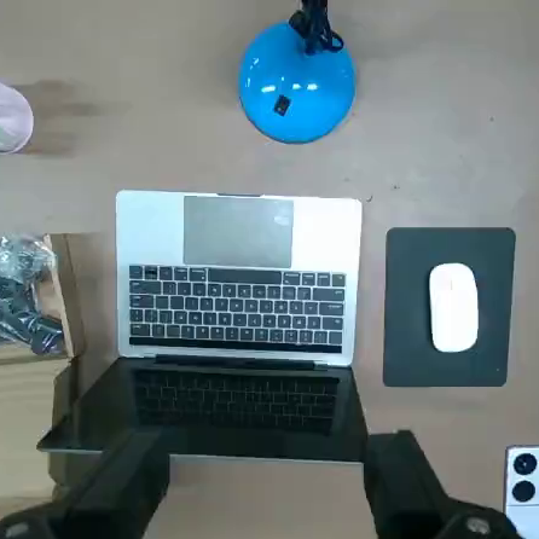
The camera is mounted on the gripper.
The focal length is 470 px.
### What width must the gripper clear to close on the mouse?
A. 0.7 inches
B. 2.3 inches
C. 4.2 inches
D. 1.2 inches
B

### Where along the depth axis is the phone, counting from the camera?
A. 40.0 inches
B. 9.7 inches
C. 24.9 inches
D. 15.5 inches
C

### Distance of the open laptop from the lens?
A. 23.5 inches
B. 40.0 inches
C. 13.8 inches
A

